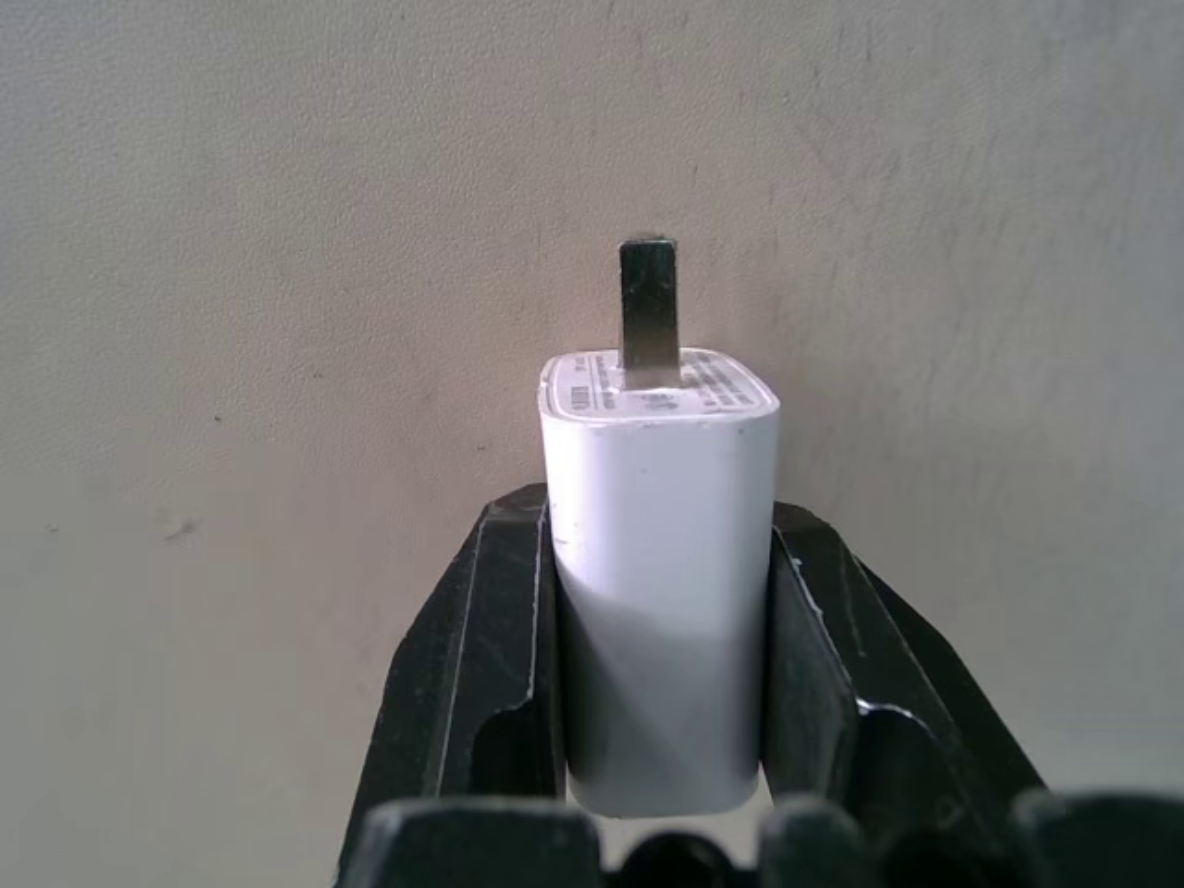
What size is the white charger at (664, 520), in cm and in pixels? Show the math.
True span ≈ 6.2 cm
Edge pixels: (649, 238), (681, 813)
Span in the image = √((681 − 649)² + (813 − 238)²) = 576 px
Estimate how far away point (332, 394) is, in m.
0.107
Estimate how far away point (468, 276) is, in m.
0.101
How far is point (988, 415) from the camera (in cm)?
11.1
